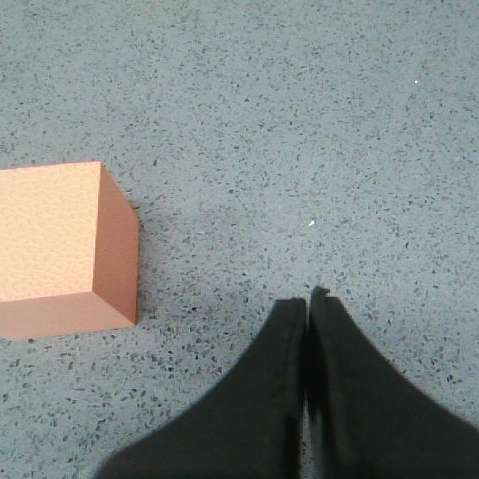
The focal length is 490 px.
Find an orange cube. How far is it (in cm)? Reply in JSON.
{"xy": [61, 222], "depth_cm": 20.3}
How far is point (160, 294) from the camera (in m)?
0.253
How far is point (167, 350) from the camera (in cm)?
24.1
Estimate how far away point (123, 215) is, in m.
0.241
